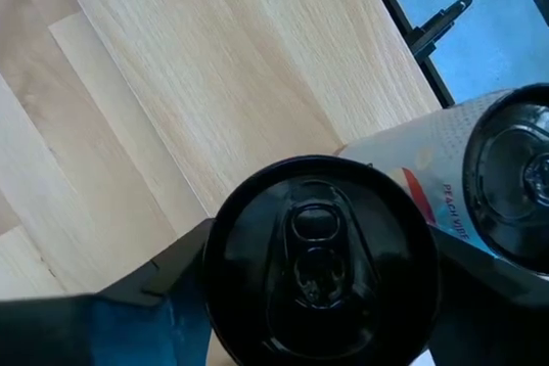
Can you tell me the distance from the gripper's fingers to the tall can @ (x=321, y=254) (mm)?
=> About 24 mm straight-line.
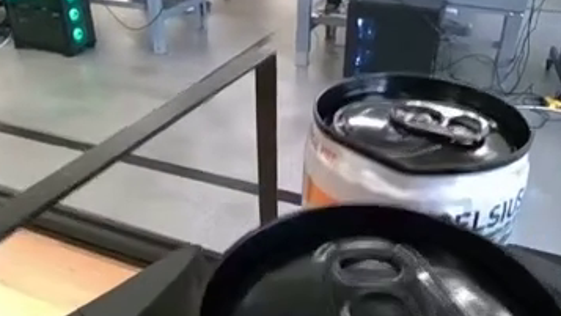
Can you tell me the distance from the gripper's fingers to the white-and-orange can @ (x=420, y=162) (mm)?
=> About 30 mm straight-line.
